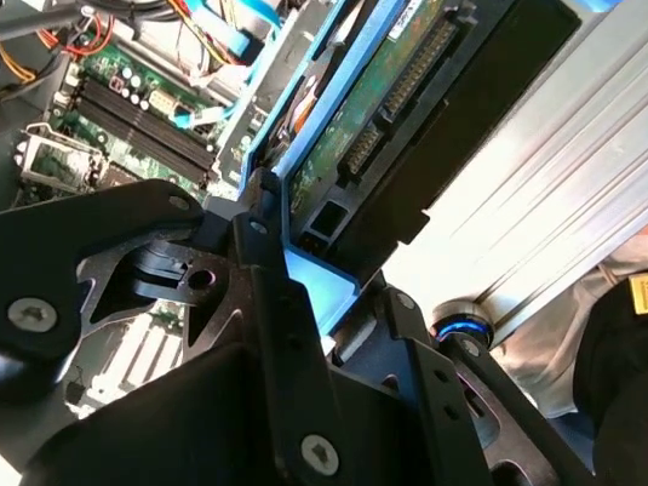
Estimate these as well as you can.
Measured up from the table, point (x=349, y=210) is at 31 centimeters.
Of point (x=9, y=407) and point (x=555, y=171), point (x=9, y=407) is higher.
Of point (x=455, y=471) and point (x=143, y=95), point (x=143, y=95) is lower.
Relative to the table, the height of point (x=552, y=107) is 0 centimeters.
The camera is 43 centimeters above the table.
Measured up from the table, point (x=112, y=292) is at 34 centimeters.
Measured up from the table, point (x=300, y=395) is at 38 centimeters.
